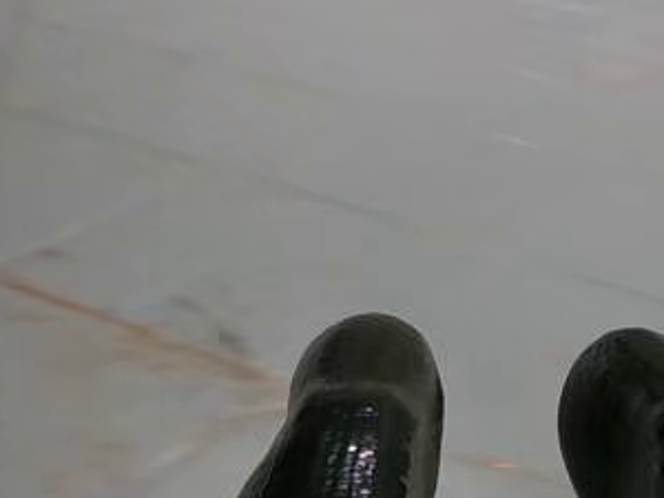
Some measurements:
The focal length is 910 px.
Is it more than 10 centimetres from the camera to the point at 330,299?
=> Yes
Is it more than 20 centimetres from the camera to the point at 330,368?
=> No
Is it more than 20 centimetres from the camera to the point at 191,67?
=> Yes
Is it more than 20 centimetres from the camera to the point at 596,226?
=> Yes
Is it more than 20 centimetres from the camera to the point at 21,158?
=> Yes
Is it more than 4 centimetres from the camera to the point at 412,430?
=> Yes
